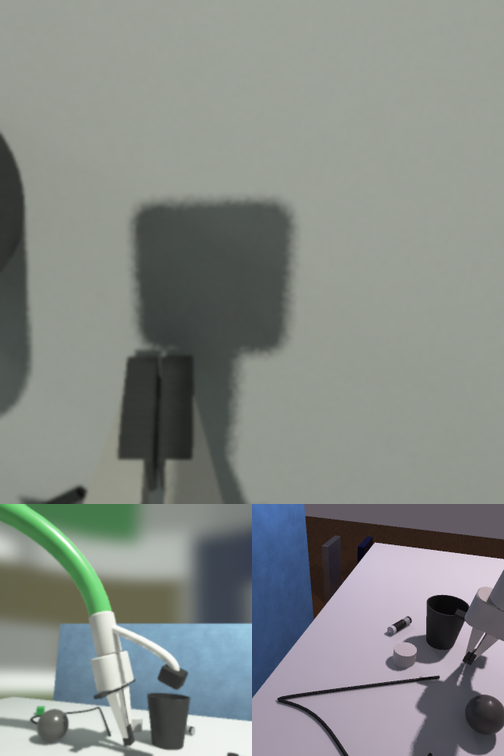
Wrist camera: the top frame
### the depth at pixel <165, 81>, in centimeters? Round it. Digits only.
11

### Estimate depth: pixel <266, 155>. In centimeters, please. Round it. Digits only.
12

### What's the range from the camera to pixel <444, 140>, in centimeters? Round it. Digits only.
12

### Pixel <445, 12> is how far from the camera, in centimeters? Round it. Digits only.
10

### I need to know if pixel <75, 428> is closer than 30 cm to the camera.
Yes.

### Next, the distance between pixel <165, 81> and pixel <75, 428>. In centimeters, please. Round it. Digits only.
11

